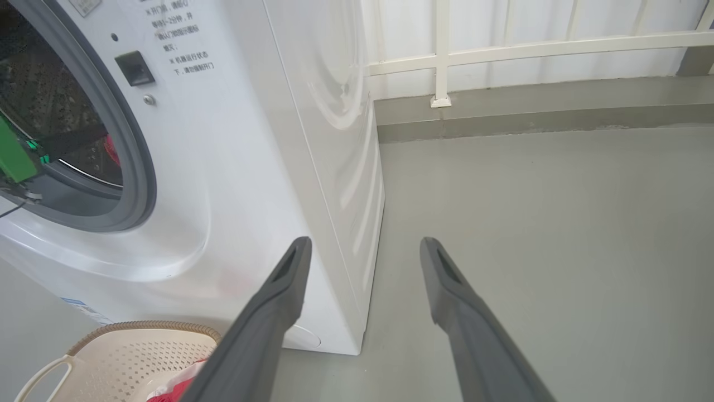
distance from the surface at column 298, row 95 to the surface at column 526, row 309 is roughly 18.8 inches
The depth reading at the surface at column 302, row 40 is 8.9 inches.
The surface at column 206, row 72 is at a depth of 6.4 inches.
